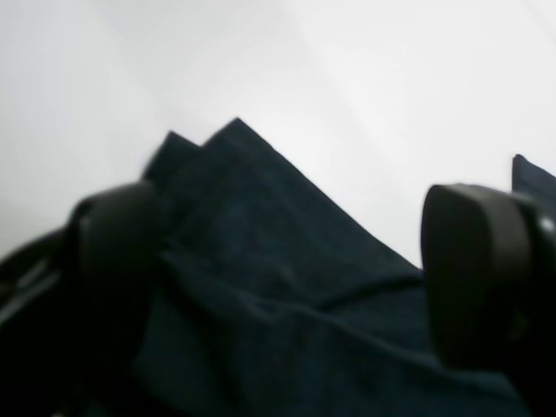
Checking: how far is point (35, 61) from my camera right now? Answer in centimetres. 19.1cm
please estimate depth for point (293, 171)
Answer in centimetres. 21.7cm
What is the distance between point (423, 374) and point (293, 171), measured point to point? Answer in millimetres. 115mm
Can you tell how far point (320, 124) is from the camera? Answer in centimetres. 23.5cm
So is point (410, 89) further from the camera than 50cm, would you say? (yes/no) No
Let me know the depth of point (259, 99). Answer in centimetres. 22.6cm
